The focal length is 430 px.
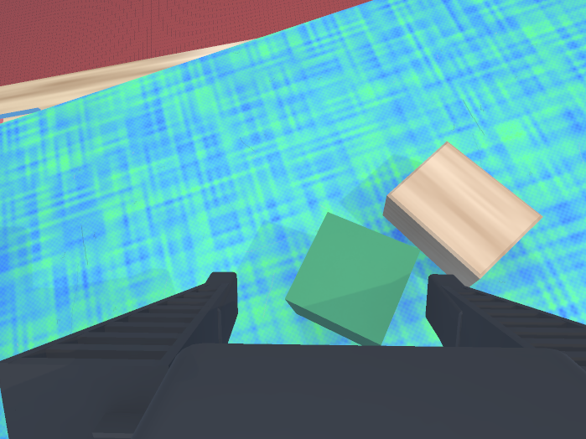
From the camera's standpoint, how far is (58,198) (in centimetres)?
22.2

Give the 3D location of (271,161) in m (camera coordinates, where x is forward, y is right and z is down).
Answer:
(0.215, -0.011, -0.029)

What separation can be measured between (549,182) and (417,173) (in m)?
0.067

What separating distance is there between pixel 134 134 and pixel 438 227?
164 millimetres

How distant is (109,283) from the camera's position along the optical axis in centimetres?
20.2

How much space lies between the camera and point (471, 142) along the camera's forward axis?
0.205 m

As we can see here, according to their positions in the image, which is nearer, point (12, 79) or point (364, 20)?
point (364, 20)

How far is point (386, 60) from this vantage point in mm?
228

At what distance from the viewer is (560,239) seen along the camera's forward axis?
0.605 ft

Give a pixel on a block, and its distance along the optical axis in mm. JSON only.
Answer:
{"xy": [352, 280], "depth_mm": 152}

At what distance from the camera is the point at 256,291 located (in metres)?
0.192

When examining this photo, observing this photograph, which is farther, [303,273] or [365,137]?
[365,137]

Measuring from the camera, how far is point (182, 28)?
1.409 metres

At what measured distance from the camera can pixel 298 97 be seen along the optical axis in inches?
8.91

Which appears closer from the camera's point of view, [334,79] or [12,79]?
[334,79]

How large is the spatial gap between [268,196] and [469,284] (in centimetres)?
9.8

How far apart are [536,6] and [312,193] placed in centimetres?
15.8

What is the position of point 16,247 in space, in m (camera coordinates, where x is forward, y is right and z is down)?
(0.215, -0.139, 0.014)
